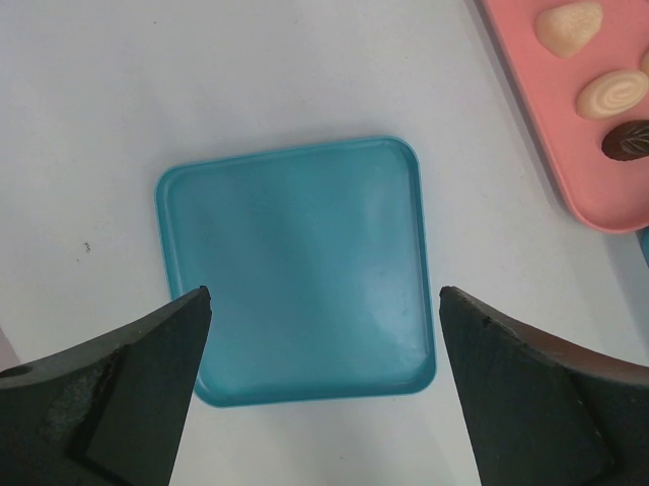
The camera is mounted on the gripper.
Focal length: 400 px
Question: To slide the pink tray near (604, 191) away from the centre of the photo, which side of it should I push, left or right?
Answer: Left

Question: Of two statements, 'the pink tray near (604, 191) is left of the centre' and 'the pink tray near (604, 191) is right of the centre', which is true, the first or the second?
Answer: The second

